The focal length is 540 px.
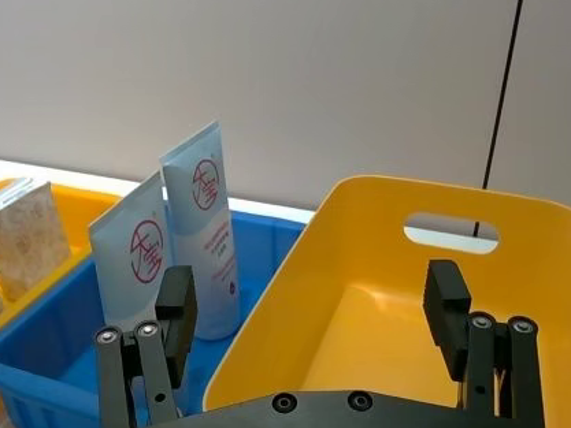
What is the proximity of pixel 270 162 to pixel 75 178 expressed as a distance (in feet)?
0.915

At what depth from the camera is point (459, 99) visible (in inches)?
21.86

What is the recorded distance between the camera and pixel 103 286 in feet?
0.975

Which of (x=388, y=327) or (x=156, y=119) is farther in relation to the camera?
(x=156, y=119)

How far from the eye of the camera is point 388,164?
0.612m

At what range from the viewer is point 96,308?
0.451 m

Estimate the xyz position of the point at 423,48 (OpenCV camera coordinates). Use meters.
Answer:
(0.139, -0.167, 0.541)

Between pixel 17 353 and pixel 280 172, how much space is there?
1.211 feet

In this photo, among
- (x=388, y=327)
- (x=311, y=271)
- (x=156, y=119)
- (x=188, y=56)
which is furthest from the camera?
(x=156, y=119)

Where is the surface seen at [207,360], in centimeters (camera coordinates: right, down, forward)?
(-6.5, 12.1, 44.6)

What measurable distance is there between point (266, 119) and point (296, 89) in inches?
2.09

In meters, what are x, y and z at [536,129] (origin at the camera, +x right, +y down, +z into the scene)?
(0.257, -0.087, 0.547)

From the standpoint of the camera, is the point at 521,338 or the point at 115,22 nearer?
the point at 521,338

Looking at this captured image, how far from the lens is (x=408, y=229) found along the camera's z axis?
627 mm

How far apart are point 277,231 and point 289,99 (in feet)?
0.606

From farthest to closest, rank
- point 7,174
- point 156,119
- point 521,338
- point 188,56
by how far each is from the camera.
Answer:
point 7,174 > point 156,119 > point 188,56 > point 521,338

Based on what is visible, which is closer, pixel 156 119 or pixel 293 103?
pixel 293 103

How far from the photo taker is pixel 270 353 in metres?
0.339

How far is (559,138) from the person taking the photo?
545mm

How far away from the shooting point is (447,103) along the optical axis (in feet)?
1.839

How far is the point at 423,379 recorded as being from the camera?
1.390ft

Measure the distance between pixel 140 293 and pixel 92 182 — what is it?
45.8 cm

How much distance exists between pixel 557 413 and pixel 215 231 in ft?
0.896
